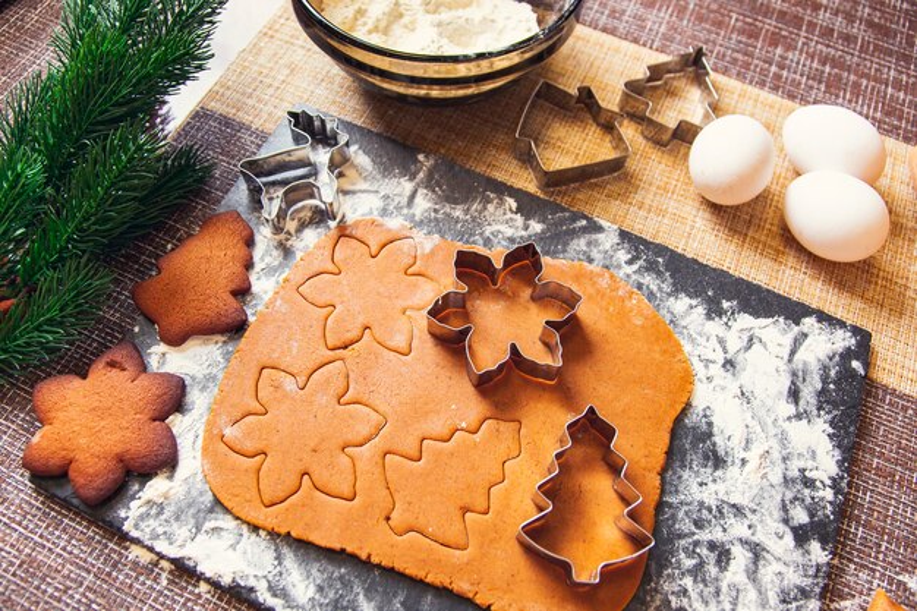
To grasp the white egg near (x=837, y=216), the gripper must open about 4.4 centimeters.
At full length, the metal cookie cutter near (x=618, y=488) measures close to 8.4 centimeters.
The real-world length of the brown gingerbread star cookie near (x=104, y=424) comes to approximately 8.4 centimeters.
